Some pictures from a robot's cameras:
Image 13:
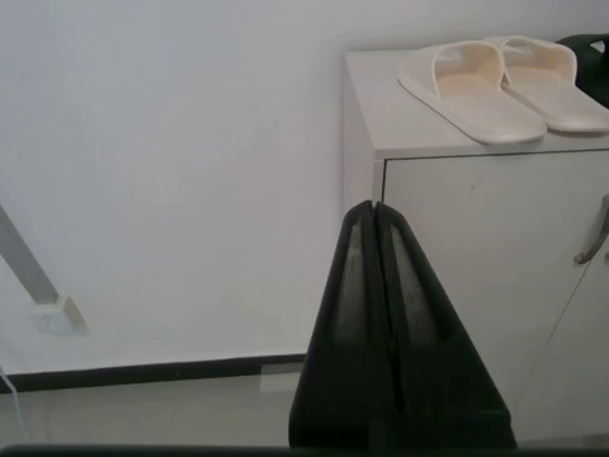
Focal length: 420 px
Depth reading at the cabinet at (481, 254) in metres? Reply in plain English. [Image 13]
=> Measured from the camera, the cabinet at (481, 254) is 0.336 metres away.
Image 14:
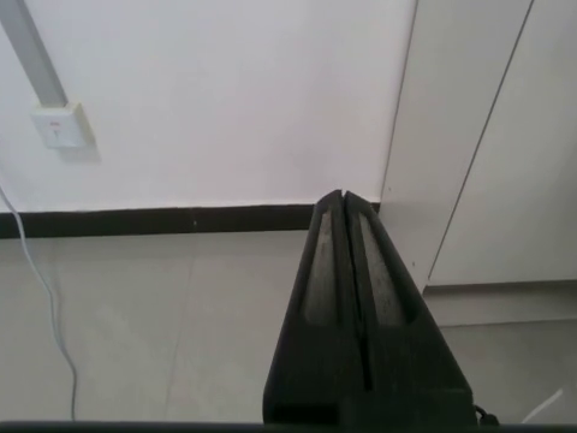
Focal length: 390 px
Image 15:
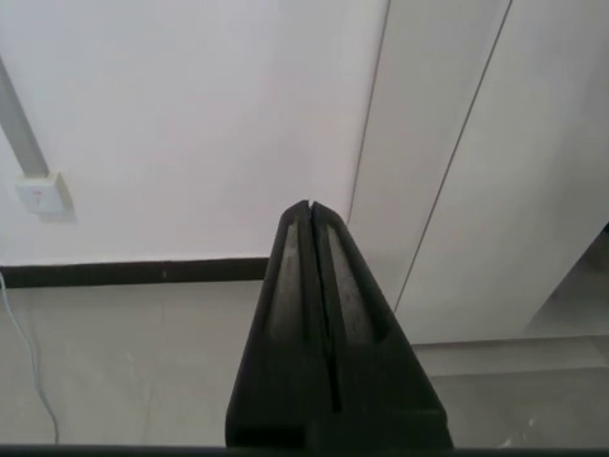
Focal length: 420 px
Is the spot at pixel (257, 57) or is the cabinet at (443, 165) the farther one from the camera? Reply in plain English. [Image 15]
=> Depth comparison of the spot at pixel (257, 57) and the cabinet at (443, 165): the farther is the spot at pixel (257, 57).
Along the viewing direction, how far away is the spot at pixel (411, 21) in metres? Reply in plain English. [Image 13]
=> The spot at pixel (411, 21) is at a depth of 0.443 metres.
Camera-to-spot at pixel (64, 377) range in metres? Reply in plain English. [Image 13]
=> The photo places the spot at pixel (64, 377) at a depth of 0.786 metres.
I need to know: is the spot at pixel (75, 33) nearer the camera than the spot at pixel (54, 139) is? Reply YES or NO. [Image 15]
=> YES
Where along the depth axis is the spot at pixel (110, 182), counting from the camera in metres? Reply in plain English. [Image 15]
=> The depth of the spot at pixel (110, 182) is 0.573 metres.
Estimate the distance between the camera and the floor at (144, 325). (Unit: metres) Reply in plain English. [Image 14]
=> Relative to the camera, the floor at (144, 325) sits at a depth of 0.573 metres.
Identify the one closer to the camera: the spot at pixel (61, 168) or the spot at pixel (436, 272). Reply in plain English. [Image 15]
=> Between the spot at pixel (61, 168) and the spot at pixel (436, 272), the one more in the foreground is the spot at pixel (436, 272).
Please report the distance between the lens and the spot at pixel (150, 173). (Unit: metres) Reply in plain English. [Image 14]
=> From the look of it, the spot at pixel (150, 173) is 0.595 metres from the camera.
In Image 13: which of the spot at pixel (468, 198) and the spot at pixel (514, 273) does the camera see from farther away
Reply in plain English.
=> In terms of distance to the camera, between the spot at pixel (468, 198) and the spot at pixel (514, 273) the larger belongs to the spot at pixel (514, 273).
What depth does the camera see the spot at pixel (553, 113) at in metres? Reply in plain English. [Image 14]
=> In camera coordinates, the spot at pixel (553, 113) has a depth of 0.315 metres.
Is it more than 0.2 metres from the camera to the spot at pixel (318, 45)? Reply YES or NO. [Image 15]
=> YES
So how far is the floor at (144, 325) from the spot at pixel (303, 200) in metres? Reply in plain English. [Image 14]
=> Measured point to point, the floor at (144, 325) and the spot at pixel (303, 200) are 0.304 metres apart.
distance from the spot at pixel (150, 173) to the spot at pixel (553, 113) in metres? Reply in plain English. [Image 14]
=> The real-world distance between the spot at pixel (150, 173) and the spot at pixel (553, 113) is approximately 0.513 metres.
